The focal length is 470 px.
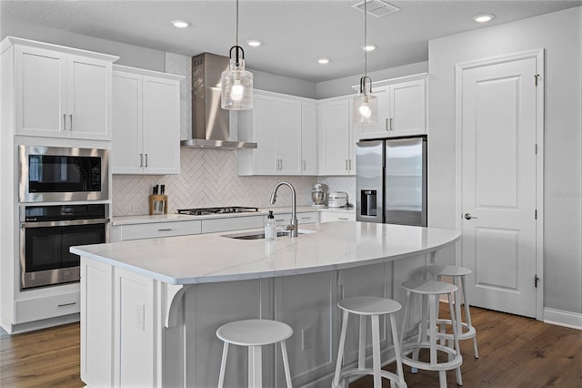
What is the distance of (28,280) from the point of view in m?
3.82

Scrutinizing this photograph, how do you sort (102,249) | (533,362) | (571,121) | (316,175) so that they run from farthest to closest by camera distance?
(316,175) > (571,121) > (533,362) > (102,249)

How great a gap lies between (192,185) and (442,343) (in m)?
3.30

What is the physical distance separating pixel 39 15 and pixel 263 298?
336cm

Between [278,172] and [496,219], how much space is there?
2.73 metres

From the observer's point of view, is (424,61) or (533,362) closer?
(533,362)

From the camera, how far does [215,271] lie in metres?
1.94

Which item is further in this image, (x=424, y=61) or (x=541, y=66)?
(x=424, y=61)

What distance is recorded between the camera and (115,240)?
4293 millimetres

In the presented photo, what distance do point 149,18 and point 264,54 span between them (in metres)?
1.52

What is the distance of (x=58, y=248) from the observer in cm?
397

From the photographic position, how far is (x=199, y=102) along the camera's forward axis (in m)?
5.29

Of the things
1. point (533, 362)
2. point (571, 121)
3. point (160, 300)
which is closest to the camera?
point (160, 300)

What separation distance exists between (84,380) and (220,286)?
1.14 meters

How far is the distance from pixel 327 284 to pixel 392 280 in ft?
2.20

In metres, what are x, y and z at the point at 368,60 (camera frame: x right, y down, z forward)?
(0.95, -1.62, 5.66)

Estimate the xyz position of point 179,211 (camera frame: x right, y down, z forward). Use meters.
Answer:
(-1.25, 0.20, 5.22)

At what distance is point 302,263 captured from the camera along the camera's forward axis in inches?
84.9

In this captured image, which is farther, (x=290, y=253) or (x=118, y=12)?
(x=118, y=12)

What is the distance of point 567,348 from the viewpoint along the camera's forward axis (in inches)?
137

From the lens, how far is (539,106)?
4.10 m

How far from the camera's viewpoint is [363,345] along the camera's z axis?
8.73 ft

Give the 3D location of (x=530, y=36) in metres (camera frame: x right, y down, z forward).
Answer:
(2.14, -1.40, 4.16)
